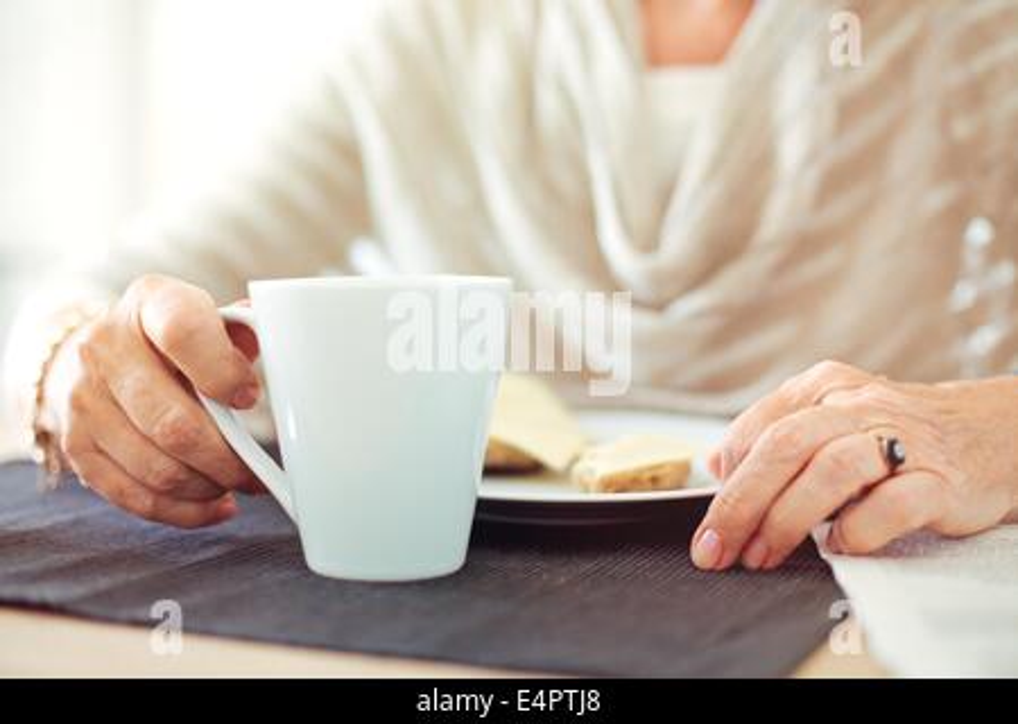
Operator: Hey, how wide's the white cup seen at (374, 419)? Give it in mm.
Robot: roughly 87 mm
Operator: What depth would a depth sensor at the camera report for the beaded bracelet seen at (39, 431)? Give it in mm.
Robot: Looks like 652 mm.
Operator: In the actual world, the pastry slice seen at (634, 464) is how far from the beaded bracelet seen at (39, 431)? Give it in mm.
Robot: Somewhere around 243 mm.
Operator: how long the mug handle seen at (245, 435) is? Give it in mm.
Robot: Estimated 77 mm.
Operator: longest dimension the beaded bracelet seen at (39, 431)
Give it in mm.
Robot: 72 mm.
